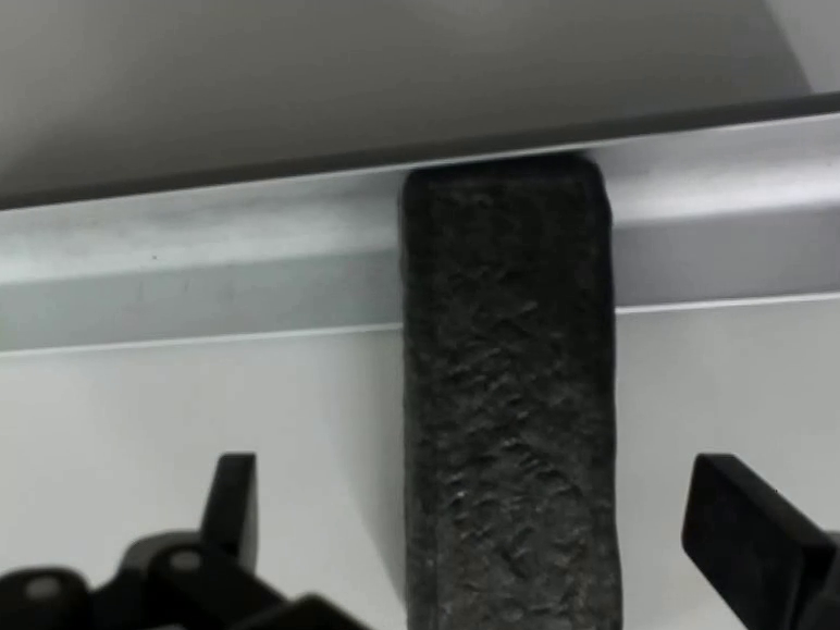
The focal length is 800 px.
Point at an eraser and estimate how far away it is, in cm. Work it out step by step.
Pixel: (513, 404)
Edge pixels: (404, 413), (615, 407)
Size in the image = sqrt((615 - 404)**2 + (413 - 407)**2) = 211 px
True size ~ 4.9 cm
Depth = focal length * true size / size in the image = 800 * 4.9 / 211 = 18.6 cm
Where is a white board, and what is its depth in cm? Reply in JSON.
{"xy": [85, 457], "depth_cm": 26.4}
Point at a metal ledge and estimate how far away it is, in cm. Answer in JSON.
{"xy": [139, 273], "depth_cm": 25.8}
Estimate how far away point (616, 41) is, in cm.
23.3
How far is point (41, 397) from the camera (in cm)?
27.0
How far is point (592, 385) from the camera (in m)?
0.187
